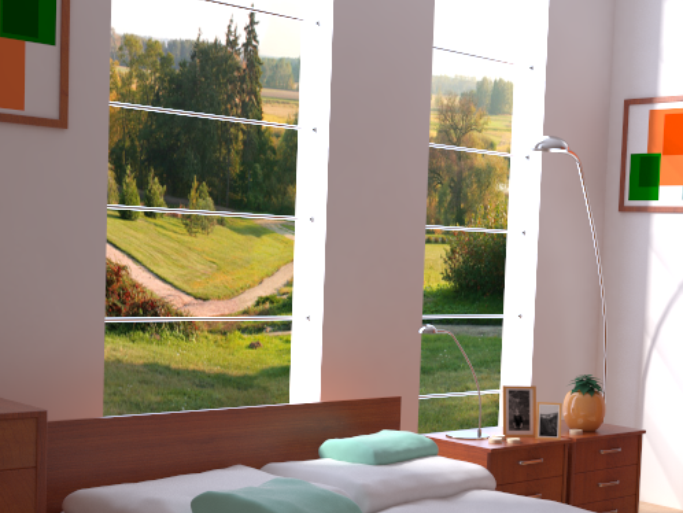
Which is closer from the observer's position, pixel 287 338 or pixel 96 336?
pixel 96 336

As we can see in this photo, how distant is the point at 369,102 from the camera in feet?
15.5

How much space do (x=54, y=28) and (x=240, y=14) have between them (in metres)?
2.89

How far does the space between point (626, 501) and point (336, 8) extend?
221 centimetres

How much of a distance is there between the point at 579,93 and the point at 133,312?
257 cm

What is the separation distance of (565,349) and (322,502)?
7.97 ft

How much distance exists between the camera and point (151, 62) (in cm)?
649

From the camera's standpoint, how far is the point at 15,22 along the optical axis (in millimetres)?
3851

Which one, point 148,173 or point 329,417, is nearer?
point 329,417

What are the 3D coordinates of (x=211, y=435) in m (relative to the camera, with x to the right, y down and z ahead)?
(-0.42, 0.59, 4.03)

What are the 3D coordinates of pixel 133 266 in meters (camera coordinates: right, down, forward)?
(-1.06, 0.06, 6.46)

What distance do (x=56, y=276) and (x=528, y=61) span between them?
247cm

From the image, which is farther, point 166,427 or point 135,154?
point 135,154

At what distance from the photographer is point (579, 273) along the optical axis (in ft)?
18.2

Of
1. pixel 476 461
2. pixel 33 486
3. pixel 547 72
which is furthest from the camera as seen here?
pixel 547 72

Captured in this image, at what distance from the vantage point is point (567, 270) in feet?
18.1

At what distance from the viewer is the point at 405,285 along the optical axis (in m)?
4.88

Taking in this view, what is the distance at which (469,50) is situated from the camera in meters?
7.26

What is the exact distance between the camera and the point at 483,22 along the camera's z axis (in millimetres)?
7279

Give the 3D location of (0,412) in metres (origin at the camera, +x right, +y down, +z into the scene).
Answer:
(-0.92, 0.43, 3.43)

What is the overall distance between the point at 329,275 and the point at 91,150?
3.45 ft

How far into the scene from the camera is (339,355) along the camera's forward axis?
4675 mm

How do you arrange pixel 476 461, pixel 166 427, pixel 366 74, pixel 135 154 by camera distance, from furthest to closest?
pixel 135 154 > pixel 366 74 > pixel 476 461 > pixel 166 427
